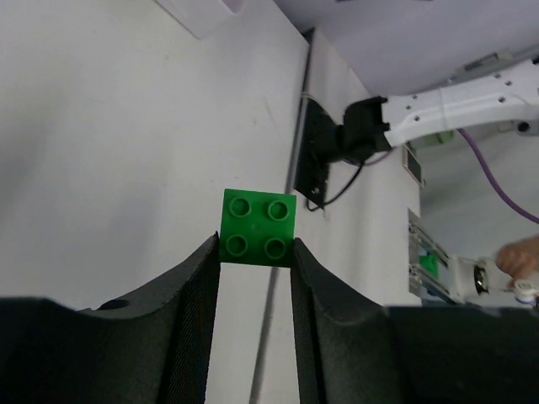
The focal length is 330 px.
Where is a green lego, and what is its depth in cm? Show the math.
Location: (257, 219)
Opposite edges: (221, 225), (293, 231)
Size in pixels = √((293 - 221)² + (231 - 225)²) = 72 px
True size ≈ 3.0 cm
Distance from the camera = focal length × true size / size in pixels = 330 × 3.0 / 72 = 13.8 cm
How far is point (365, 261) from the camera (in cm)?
70.8
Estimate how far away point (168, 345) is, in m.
0.071
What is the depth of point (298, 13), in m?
0.677
